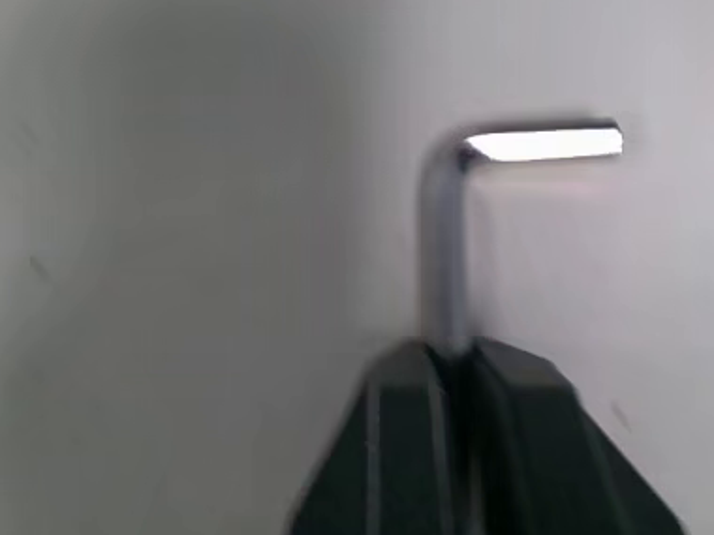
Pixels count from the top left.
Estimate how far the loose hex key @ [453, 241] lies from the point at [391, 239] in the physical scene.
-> 0.8 centimeters
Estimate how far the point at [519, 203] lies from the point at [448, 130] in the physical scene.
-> 1.4 centimeters
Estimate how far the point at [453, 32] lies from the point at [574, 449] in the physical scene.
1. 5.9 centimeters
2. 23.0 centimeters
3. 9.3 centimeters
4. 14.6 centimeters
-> 1. 5.9 centimeters
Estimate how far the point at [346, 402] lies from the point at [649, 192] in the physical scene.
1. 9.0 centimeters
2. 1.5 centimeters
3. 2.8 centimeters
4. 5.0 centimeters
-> 4. 5.0 centimeters
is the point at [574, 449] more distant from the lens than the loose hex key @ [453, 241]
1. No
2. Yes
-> 1. No
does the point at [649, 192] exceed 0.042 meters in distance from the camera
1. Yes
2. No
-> 1. Yes
